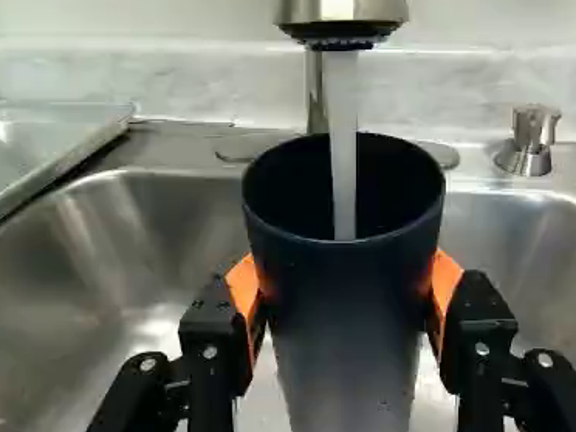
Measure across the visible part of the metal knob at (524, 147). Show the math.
Physical size ≈ 6.6 cm
Opposite edges: (520, 175), (532, 105)
Size in pixels = √((532 − 520)² + (175 − 105)²) = 71 px
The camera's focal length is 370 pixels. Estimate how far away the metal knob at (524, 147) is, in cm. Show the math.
Distance = focal length × physical size / size in pixels = 370 × 6.6 / 71 = 34.4 cm
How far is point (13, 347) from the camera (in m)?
0.307
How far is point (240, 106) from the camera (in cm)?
46.4
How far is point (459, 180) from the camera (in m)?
0.354
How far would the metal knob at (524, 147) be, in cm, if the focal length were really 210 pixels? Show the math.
Distance = focal length × physical size / size in pixels = 210 × 6.6 / 71 = 19.5 cm
